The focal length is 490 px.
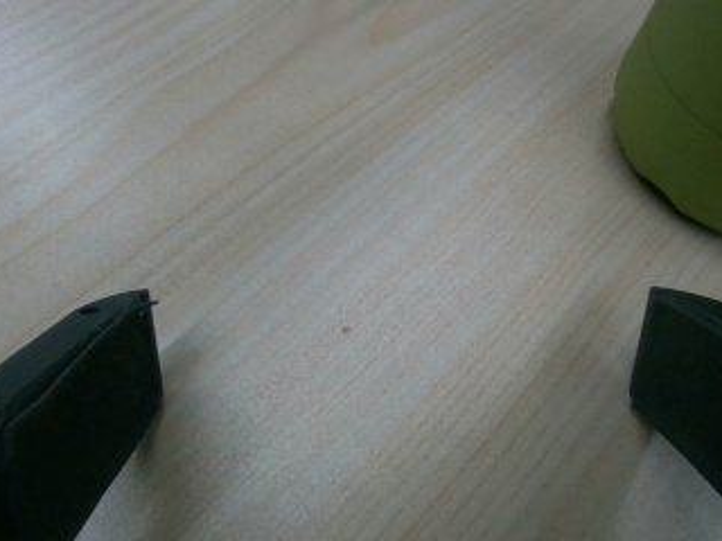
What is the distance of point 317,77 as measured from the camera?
0.137m

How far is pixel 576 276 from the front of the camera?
110 millimetres

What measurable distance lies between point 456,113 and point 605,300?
2.41 inches

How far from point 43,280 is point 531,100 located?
0.130 m

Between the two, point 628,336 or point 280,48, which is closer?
point 628,336

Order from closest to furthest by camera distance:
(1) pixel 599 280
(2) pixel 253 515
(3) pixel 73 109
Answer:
(2) pixel 253 515 < (1) pixel 599 280 < (3) pixel 73 109

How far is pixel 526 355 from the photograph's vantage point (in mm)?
102

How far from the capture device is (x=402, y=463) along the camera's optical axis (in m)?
0.092

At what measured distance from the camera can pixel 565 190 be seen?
121 millimetres

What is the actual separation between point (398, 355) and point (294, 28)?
10.5cm

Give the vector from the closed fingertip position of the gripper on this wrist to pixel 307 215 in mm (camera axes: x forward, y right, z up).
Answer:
(3, -21, 21)

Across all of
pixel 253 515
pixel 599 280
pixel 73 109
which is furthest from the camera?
pixel 73 109

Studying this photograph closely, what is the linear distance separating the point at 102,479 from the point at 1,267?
0.068 meters

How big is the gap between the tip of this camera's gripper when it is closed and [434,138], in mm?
46

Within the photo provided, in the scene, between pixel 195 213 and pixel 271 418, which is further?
pixel 195 213

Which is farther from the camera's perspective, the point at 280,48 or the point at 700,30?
the point at 280,48

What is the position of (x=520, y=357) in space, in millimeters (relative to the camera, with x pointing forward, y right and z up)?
(102, 33, -18)

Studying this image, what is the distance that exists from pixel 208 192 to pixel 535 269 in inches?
3.11

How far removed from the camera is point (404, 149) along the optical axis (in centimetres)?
12.6

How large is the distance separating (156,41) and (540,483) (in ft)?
0.497

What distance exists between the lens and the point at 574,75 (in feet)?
0.456

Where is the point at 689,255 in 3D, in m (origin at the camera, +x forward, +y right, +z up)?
(0.113, 0.076, 0.003)

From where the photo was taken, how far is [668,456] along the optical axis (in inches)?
3.66

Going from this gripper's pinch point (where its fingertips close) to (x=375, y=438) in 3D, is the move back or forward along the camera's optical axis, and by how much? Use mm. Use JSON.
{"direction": "back", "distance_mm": 20}

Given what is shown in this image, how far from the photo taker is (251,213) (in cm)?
11.6

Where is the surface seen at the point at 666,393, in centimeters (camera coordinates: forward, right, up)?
(7.9, 4.9, -2.0)

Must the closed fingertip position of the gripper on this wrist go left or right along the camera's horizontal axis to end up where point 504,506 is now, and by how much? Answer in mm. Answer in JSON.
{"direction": "right", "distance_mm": 17}
